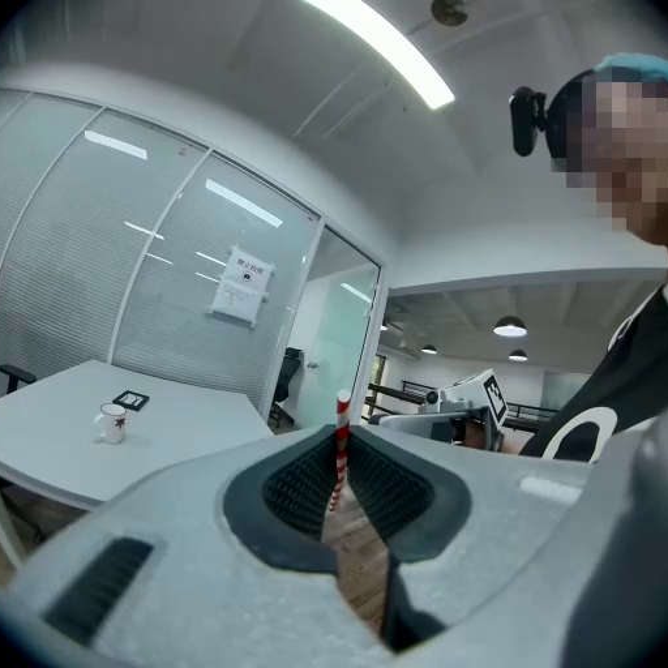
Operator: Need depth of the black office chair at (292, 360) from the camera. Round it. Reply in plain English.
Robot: Its depth is about 113 inches.
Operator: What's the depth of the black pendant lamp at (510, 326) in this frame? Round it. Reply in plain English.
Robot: It's 98 inches away.
